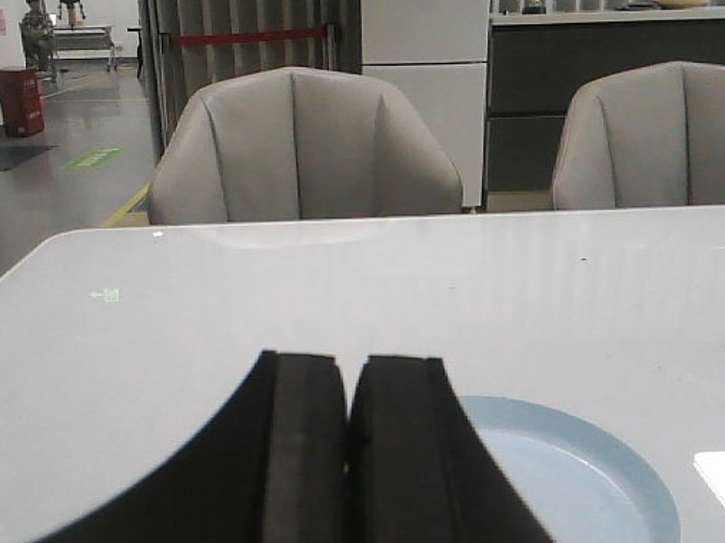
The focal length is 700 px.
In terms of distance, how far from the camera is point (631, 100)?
1.078 m

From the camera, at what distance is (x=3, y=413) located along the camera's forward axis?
1.623ft

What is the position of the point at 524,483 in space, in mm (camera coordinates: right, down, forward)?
(93, 123, 413)

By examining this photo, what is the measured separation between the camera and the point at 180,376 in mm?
537

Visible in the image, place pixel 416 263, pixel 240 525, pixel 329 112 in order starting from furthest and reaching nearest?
pixel 329 112, pixel 416 263, pixel 240 525

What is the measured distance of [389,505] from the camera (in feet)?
0.263

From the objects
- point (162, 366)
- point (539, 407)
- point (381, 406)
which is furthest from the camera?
point (162, 366)

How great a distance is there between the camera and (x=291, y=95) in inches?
45.74

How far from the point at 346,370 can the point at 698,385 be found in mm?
254

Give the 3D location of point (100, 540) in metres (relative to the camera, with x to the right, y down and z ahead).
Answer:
(-0.025, 0.026, 0.068)

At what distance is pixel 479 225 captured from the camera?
87.0cm

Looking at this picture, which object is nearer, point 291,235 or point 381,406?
point 381,406

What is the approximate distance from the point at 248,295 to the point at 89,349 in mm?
157

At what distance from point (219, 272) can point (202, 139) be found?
428mm

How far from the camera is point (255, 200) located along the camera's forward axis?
114.3cm

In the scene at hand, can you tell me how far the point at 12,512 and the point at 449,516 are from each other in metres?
0.394

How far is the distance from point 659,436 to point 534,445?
0.080 metres

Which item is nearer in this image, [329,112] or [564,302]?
[564,302]

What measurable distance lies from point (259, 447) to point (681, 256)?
2.469 ft

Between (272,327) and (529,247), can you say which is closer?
(272,327)

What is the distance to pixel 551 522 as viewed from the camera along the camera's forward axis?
1.260 feet

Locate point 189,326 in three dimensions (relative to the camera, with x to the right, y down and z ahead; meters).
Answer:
(-0.152, 0.048, 0.617)

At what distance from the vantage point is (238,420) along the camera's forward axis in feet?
0.310
